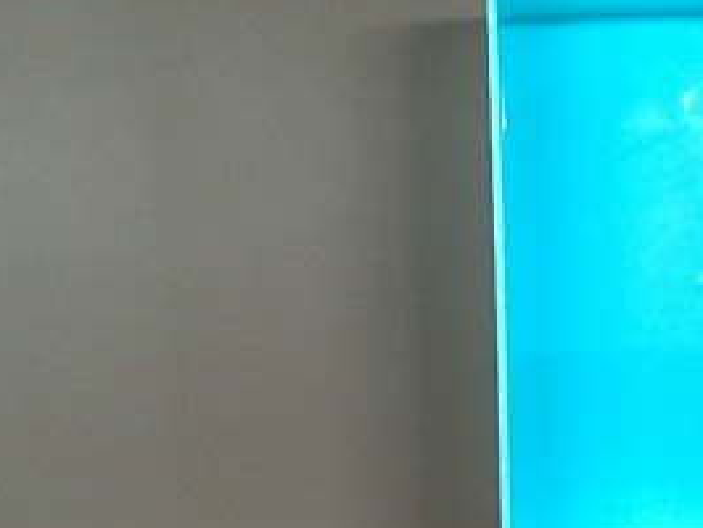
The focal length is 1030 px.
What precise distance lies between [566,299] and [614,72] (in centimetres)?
12.9

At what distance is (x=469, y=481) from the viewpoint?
0.578m

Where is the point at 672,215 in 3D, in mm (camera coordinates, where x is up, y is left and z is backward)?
(28, -182, -572)

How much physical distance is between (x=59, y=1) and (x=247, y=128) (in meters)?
0.122

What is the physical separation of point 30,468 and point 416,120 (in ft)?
0.974

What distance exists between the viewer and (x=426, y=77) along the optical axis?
22.93 inches

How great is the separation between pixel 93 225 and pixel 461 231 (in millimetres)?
206

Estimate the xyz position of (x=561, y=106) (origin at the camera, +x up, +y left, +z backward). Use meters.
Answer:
(0.087, -0.118, -0.578)

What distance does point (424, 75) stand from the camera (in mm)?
582

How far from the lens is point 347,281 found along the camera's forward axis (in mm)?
585

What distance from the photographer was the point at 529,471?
1.890 feet

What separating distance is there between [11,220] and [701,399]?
404 millimetres

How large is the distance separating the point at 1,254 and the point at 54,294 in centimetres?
3.6

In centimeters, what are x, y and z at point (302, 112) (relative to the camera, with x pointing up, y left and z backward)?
(8.2, 2.5, -58.8)

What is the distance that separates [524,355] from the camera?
0.578 m

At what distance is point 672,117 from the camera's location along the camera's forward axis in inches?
22.54

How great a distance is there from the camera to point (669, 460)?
569mm

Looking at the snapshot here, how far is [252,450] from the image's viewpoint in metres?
0.589
